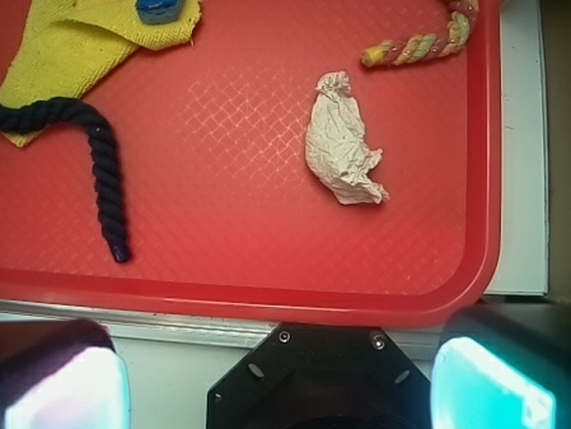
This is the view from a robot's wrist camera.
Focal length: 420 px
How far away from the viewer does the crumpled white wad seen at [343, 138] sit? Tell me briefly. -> It's about 25 cm away.
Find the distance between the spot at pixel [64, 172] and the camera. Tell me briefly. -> 28 cm from the camera.
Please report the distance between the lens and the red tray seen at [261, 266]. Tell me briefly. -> Roughly 28 cm.
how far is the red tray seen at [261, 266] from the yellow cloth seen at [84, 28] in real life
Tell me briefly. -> 21 cm or so.
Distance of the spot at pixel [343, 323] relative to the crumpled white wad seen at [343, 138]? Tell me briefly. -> Around 12 cm, point to point.
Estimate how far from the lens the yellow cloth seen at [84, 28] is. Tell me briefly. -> The camera is 28 cm from the yellow cloth seen at [84, 28].
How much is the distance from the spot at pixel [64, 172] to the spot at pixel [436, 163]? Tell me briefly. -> Roughly 26 cm in a straight line.
